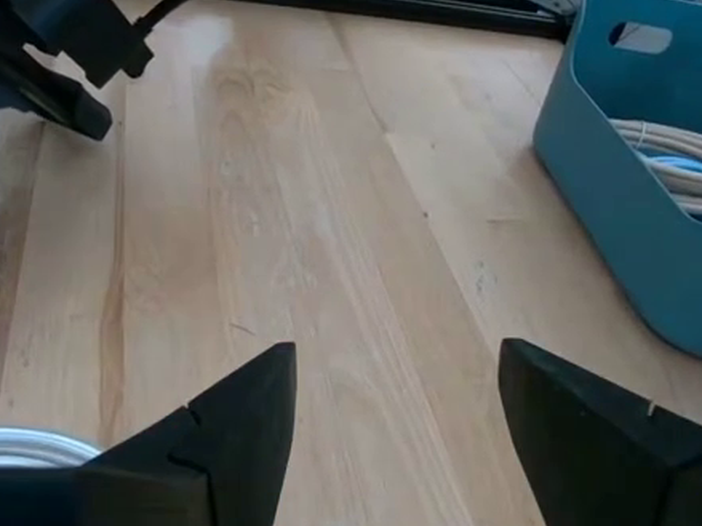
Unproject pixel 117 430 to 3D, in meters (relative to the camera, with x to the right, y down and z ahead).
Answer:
(-0.094, 0.068, 0.205)

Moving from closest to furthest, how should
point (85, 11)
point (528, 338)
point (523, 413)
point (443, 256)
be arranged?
point (523, 413)
point (85, 11)
point (528, 338)
point (443, 256)

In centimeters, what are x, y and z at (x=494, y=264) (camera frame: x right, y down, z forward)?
(9.3, 0.1, 33.3)

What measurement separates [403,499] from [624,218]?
232 millimetres

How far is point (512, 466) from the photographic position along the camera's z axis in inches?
9.34

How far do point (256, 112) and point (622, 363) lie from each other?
0.303 meters

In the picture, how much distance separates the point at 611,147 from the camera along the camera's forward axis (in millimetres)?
341

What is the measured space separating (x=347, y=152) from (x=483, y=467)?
24.0 cm

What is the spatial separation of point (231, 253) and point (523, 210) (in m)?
0.218

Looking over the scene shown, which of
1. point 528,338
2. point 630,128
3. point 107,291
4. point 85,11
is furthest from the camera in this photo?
point 630,128

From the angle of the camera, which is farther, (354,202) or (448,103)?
(448,103)

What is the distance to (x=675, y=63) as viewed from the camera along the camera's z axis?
44.5 cm

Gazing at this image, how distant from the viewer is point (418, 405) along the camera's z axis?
24.7 cm

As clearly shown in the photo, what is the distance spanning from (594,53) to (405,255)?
25.6 cm

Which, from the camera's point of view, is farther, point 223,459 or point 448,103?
point 448,103

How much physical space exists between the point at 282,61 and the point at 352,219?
202 mm

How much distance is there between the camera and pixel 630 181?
0.324 metres

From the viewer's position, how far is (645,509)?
0.061 meters

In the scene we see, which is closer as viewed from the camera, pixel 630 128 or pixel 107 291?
pixel 107 291

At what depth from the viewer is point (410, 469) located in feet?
0.736

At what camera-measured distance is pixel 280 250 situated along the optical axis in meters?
0.302

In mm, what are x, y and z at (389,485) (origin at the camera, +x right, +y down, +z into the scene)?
(16, 95, 217)

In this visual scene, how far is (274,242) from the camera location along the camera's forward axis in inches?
12.05
